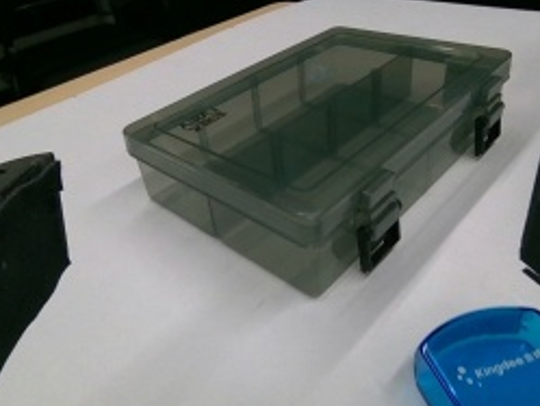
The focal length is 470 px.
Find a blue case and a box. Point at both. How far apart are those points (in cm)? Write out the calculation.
Blue case: pixel (528, 374), depth ≈ 14.3 cm
Box: pixel (322, 142), depth ≈ 27.6 cm
Gap in the image plane ≈ 9.1 cm
Depth gap = 27.6 − 14.3 = 13.3 cm
Distance = √(gap in the image plane² + depth gap²) = √(9.1² + 13.3²) = 16.1 cm
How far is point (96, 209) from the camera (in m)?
0.28
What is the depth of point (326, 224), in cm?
18.2
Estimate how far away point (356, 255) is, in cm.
21.3
